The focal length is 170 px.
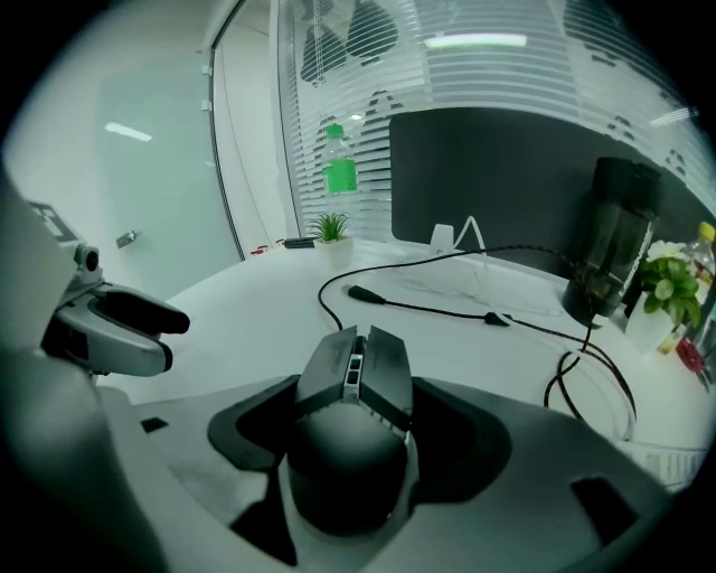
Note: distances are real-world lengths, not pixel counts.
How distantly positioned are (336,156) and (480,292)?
302 millimetres

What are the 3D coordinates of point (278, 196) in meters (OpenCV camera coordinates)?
(-0.778, -0.945, 1.434)

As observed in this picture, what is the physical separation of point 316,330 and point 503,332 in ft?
0.586

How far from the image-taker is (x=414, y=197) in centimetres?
26.6

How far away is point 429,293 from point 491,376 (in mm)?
113

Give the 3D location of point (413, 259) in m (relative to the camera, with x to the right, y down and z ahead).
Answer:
(0.096, -0.058, 0.280)

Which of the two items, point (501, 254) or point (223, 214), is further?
point (223, 214)

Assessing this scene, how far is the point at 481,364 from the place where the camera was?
0.350 feet

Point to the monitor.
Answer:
(492, 168)

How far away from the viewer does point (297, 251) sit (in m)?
0.379

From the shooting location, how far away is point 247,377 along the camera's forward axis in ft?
0.372

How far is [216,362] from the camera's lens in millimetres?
125

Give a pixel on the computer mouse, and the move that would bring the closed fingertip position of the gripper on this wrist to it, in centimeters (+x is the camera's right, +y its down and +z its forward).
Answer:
(356,392), offset (0.6, 0.1, -2.2)

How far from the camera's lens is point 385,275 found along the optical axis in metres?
0.236

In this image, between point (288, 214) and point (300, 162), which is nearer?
point (300, 162)

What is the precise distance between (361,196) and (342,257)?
0.216m

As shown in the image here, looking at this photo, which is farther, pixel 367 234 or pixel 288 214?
pixel 288 214

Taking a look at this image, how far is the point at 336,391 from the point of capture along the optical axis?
83mm

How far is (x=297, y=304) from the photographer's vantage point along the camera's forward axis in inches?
7.66
